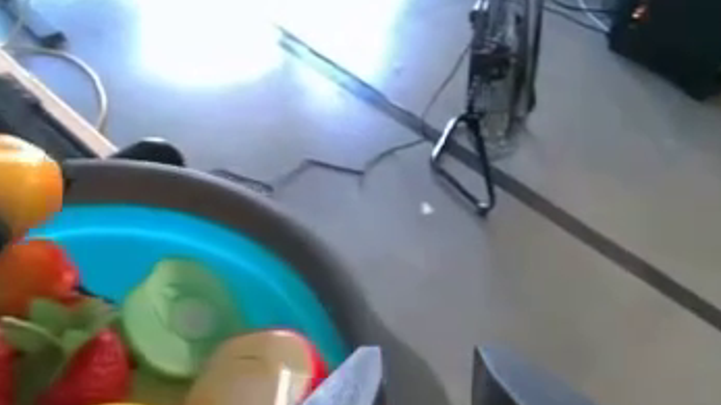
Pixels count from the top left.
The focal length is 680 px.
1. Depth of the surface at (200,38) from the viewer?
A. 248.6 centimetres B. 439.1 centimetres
A
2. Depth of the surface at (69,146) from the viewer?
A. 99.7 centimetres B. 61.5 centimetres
B
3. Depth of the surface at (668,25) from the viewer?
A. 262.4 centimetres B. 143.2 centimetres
A
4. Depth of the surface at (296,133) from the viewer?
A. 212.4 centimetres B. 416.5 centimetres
A
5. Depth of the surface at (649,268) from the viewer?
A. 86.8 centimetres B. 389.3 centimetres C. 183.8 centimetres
C
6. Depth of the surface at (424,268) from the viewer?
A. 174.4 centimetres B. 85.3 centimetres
A
